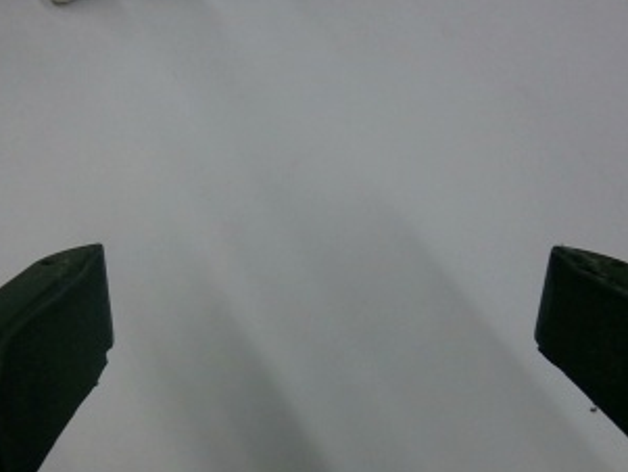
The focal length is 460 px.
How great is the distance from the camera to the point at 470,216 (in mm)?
218

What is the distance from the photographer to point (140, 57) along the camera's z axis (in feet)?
0.741

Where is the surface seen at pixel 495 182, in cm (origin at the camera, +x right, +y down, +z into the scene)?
(8.9, -2.6, 22.9)

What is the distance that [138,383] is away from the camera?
0.161m

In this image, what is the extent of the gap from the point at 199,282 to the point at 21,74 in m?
0.139

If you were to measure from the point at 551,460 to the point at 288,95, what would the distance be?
0.195 meters

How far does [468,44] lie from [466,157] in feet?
0.273

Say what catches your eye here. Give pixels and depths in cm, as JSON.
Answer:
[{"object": "white sheet", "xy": [314, 140], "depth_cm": 22.1}]

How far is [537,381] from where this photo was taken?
0.189 m

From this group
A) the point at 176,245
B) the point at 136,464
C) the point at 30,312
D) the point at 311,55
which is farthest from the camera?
the point at 311,55

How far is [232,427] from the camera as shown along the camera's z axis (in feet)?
0.528

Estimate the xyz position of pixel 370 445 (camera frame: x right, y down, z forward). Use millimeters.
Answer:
(20, 76, 167)

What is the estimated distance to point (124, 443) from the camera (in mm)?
152

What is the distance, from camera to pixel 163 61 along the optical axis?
0.745ft

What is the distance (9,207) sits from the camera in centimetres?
18.0

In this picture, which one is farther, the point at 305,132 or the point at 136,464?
the point at 305,132

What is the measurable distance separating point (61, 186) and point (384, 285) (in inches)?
5.71

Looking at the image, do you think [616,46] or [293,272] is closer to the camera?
[293,272]
